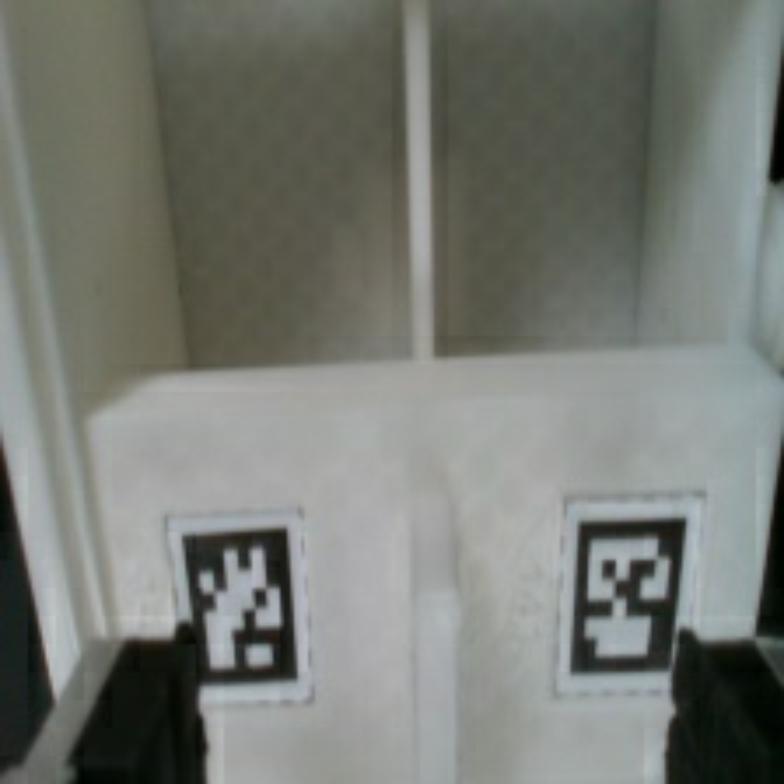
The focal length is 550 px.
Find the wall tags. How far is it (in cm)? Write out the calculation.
Location: (236, 596)
Edges: (180, 611), (306, 604)
Size in the image = √((306 − 180)² + (611 − 604)²) = 126 px
Real size ≈ 2.3 cm
Depth = focal length × real size / size in the image = 550 × 2.3 / 126 = 10.0 cm
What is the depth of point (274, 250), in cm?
14.2
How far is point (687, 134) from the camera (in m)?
0.120
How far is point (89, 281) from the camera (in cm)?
10.2
